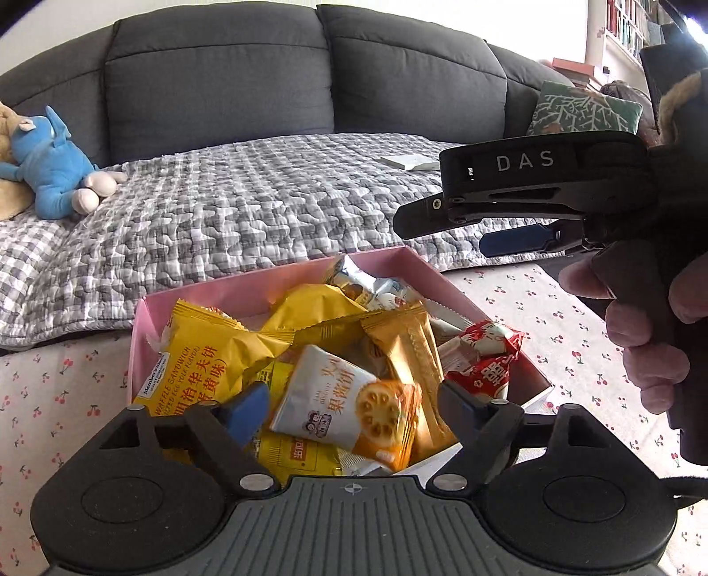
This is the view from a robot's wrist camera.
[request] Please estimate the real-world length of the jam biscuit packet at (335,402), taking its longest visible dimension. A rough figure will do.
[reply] 7 centimeters
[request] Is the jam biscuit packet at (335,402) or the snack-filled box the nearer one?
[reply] The jam biscuit packet
